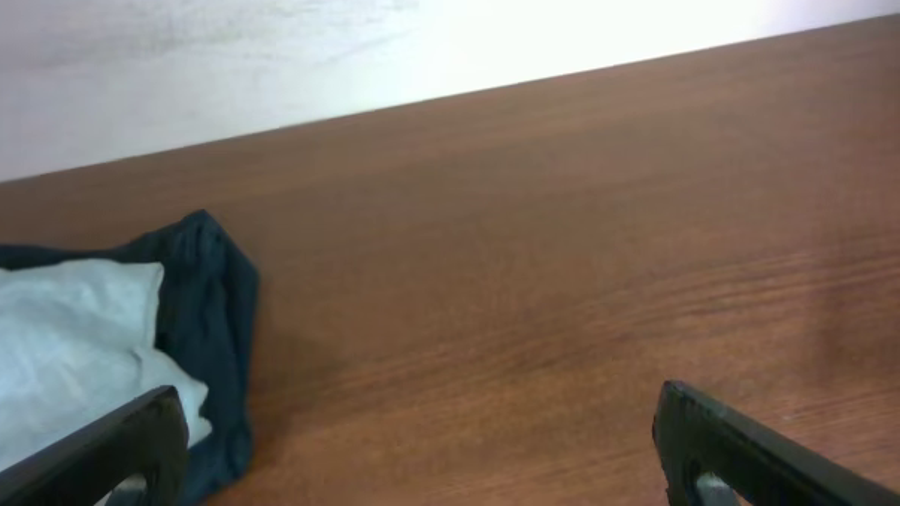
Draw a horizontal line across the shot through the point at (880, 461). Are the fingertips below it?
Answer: No.
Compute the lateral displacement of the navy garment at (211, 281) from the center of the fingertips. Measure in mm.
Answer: Left by 147 mm.
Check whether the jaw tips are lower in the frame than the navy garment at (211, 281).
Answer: Yes.
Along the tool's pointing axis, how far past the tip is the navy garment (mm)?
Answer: 215 mm.
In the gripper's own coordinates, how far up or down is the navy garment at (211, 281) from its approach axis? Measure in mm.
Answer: Down by 102 mm.
